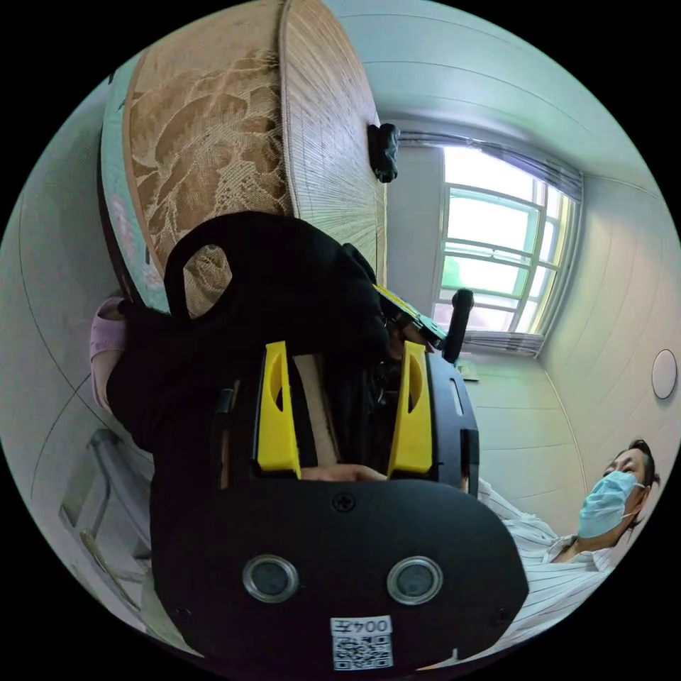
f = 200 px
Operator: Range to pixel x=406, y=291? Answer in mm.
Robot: That's 2560mm.
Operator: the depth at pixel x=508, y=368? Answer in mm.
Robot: The camera is 2452mm from pixel x=508, y=368.
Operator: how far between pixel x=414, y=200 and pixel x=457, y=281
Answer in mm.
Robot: It comes to 1176mm.
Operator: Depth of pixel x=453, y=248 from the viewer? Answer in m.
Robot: Its depth is about 2.106m.
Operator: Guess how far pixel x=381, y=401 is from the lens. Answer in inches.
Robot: About 43.2in.
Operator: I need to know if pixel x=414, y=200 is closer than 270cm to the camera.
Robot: Yes
